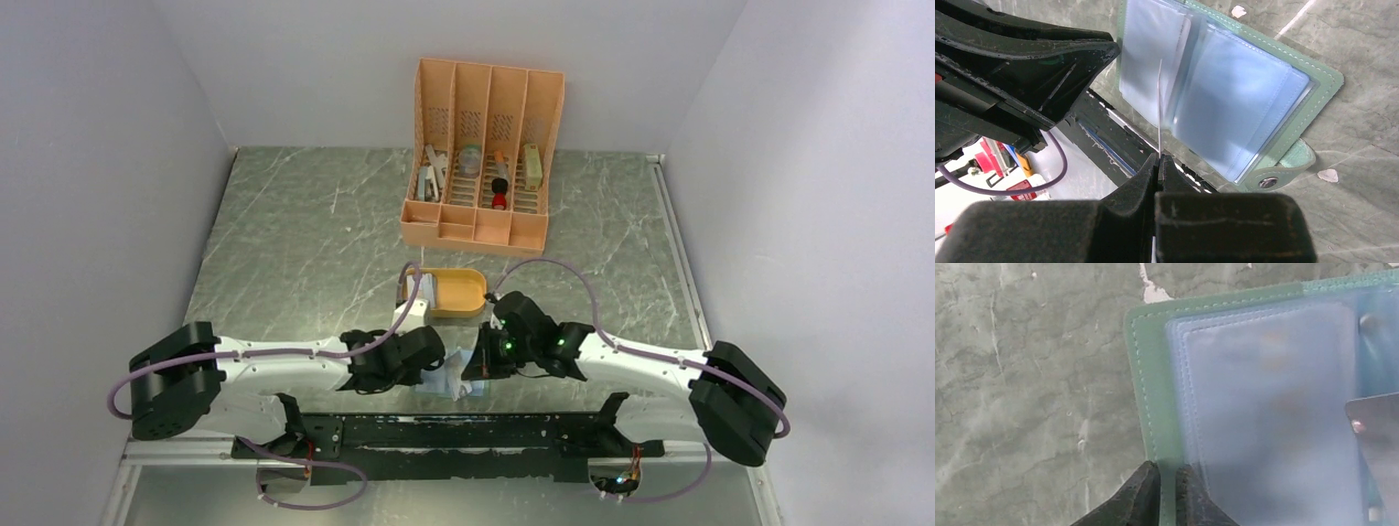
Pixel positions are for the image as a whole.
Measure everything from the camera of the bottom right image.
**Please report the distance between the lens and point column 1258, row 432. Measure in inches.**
roughly 5.9 in

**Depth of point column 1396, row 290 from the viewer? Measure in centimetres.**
roughly 14.8 cm

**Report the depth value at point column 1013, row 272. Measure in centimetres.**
roughly 14.6 cm

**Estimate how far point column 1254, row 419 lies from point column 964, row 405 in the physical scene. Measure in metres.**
roughly 0.096 m

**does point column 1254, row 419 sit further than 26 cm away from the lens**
no

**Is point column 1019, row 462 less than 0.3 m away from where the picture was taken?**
yes

